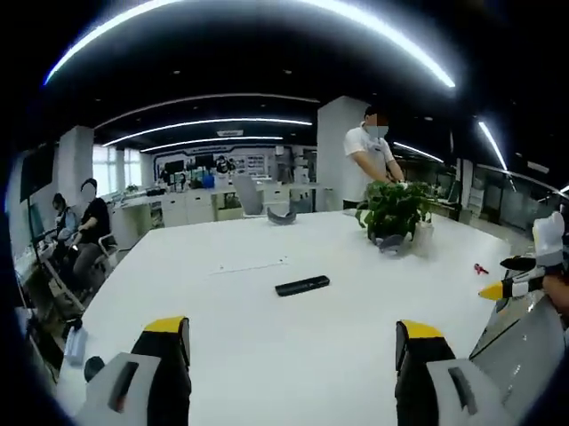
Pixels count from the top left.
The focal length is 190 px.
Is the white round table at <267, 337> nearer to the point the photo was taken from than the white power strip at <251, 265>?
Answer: yes
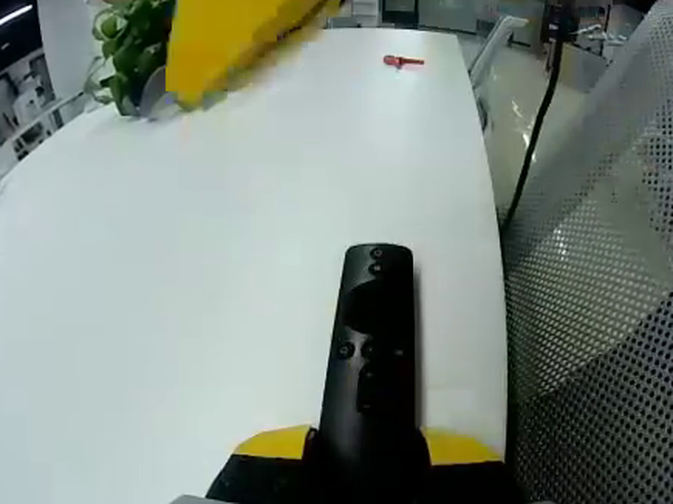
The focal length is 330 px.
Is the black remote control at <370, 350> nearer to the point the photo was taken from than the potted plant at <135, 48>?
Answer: yes
